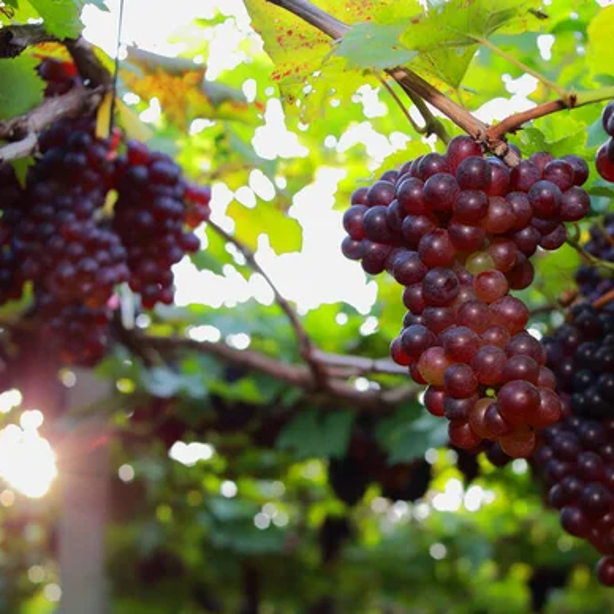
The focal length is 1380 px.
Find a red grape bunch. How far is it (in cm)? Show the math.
Position in the image: (469, 279)
Endpoints: (453, 140), (488, 437)
Size in pixels = √((488 - 453)² + (437 - 140)²) = 299 px
Physical size ≈ 14.5 cm
Distance = focal length · physical size / size in pixels = 1380 · 14.5 / 299 = 66.9 cm
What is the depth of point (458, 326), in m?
0.66
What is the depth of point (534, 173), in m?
0.67
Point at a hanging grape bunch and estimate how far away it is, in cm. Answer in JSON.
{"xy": [611, 434], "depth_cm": 87.8}
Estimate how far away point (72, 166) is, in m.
0.94
